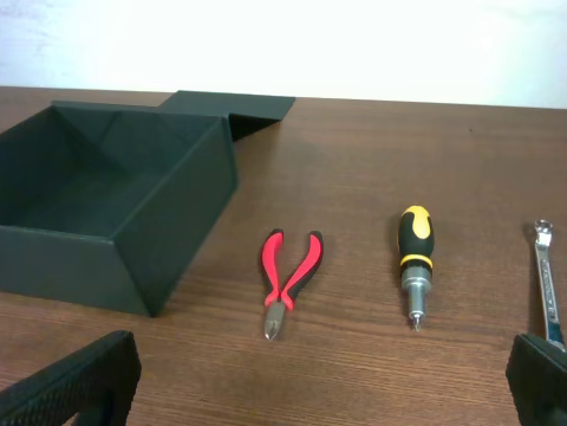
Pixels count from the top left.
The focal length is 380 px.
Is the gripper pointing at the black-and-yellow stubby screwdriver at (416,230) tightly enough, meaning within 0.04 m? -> nope
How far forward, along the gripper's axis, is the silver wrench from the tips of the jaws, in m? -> 0.242 m or so.
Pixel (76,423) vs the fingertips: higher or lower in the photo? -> In the photo, pixel (76,423) appears lower than the fingertips.
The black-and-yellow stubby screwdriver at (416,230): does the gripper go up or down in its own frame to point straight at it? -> In the gripper frame, the vertical direction toward the black-and-yellow stubby screwdriver at (416,230) is down.
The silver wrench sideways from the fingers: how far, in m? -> 0.200 m right to line up with the silver wrench.
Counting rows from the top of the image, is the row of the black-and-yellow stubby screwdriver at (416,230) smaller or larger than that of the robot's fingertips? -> The row number is smaller for the black-and-yellow stubby screwdriver at (416,230).
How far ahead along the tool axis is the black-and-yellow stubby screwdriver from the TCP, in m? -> About 0.211 m.
